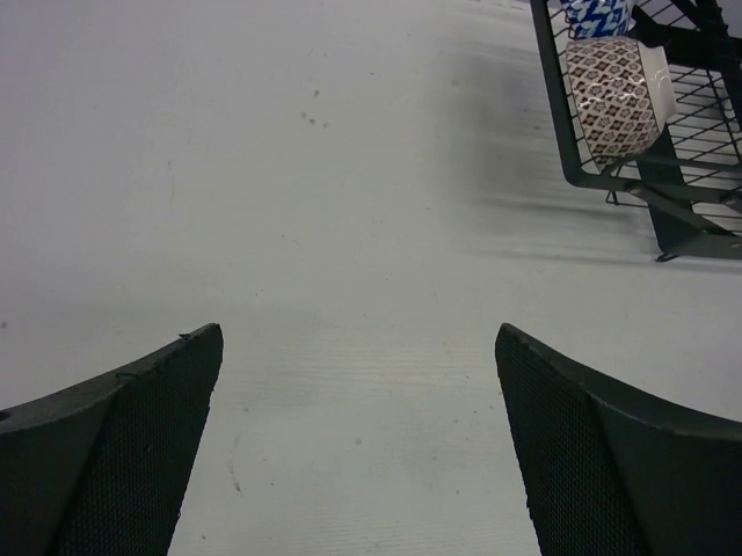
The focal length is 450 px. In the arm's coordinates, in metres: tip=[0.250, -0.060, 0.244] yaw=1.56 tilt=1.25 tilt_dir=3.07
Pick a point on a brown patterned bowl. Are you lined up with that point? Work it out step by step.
Brown patterned bowl: at (619, 78)
Spot straight below the gripper: (304, 425)
Error right in the image ≈ 0.202 m
Error up in the image ≈ 0.231 m
Image right, in the arm's axes = (cos(yaw), sin(yaw)) = (cos(1.56), sin(1.56)) = (0.011, 1.000)
Image up, in the arm's axes = (-sin(yaw), cos(yaw)) = (-1.000, 0.011)
Move = error right × image right + error up × image up = 0.202 × (0.011, 1.000) + 0.231 × (-1.000, 0.011) = (-0.229, 0.205) m
New position = tip + move = (0.250, -0.060) + (-0.229, 0.205) = (0.021, 0.145) m
Length of the move = √((-0.229)² + 0.205²) = 0.307 m
Lined up (within 0.02 m)? 0.307 ≥ 0.02, so no
